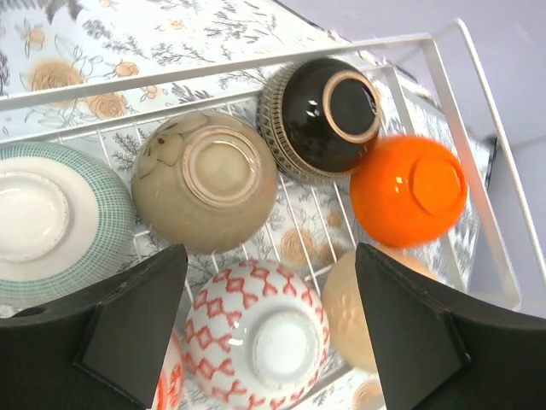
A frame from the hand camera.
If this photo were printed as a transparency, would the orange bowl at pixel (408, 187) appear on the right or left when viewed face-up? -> right
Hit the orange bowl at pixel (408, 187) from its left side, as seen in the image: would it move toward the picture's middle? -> no
